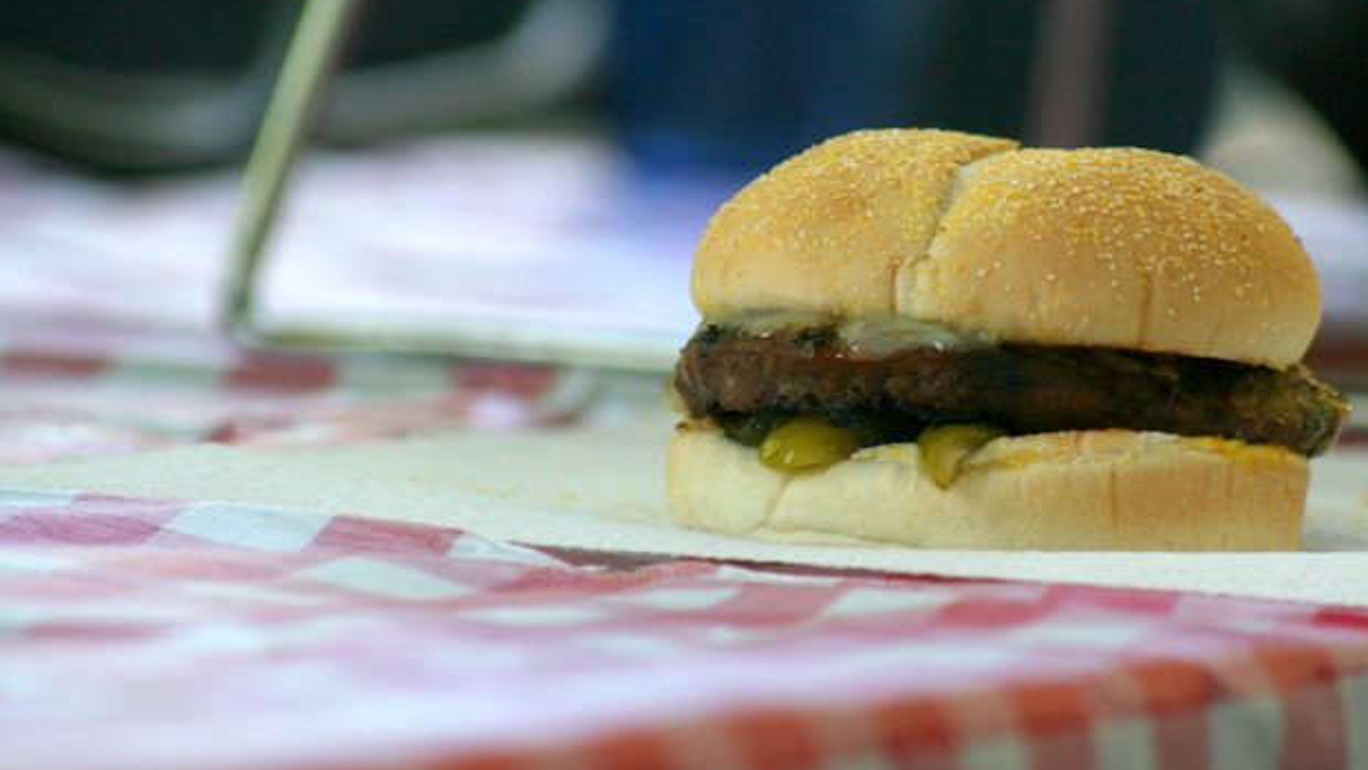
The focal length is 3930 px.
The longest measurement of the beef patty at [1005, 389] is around 4.3 in.
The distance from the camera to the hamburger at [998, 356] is 25.4 in.
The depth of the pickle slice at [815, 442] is 25.9 in.
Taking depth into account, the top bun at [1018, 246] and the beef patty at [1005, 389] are 0.9 in apart.
